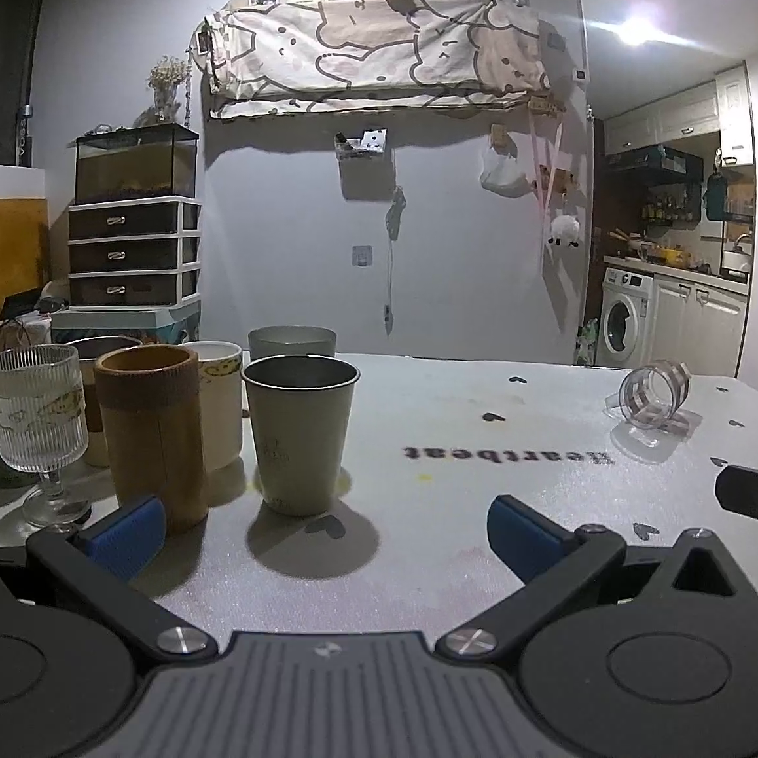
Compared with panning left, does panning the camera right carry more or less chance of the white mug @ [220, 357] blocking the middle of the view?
less
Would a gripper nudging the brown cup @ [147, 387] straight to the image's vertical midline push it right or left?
right
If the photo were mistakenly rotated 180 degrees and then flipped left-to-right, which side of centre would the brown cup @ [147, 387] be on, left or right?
left
